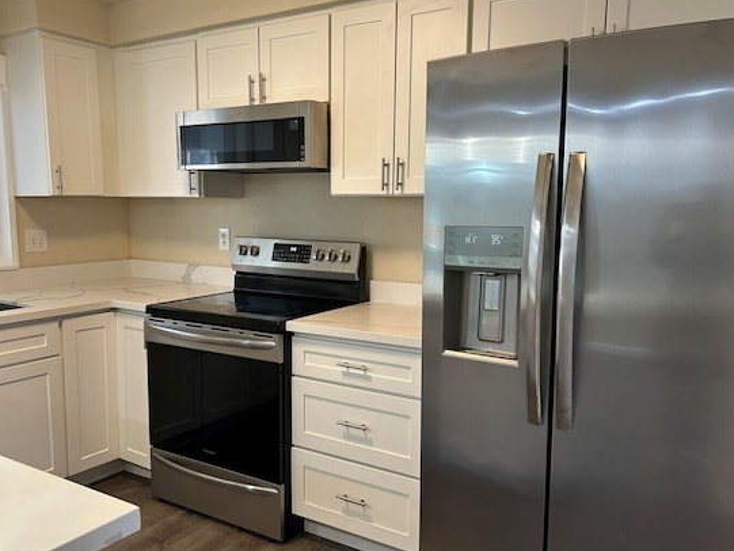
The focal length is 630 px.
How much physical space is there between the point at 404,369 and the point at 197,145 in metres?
1.42

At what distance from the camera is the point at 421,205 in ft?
8.74

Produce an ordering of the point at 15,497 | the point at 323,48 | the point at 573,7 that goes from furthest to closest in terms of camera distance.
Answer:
the point at 323,48
the point at 573,7
the point at 15,497

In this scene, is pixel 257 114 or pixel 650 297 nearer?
pixel 650 297

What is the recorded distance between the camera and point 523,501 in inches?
68.1

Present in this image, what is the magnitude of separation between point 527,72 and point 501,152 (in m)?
0.21

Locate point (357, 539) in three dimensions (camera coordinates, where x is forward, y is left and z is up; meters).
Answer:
(2.37, 0.04, -1.00)

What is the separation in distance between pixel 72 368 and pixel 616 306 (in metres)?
2.28

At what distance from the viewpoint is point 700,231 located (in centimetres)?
145

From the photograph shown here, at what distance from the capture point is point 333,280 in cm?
281

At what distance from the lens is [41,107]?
295 cm

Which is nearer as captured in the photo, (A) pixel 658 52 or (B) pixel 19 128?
(A) pixel 658 52

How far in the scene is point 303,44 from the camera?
2583 millimetres

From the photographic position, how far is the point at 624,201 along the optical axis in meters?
1.53

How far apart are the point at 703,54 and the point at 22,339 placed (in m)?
2.55

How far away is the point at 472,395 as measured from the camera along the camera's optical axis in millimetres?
1784

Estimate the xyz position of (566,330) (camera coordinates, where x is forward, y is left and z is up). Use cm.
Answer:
(157, -49, -14)

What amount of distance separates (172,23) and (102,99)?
590 mm

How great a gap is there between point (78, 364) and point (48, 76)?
1.36m

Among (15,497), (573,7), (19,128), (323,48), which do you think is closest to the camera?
(15,497)

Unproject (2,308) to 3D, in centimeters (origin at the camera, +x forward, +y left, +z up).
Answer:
(288, 170, -15)

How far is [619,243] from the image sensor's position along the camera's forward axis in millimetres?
1535

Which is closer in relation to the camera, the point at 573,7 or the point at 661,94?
the point at 661,94
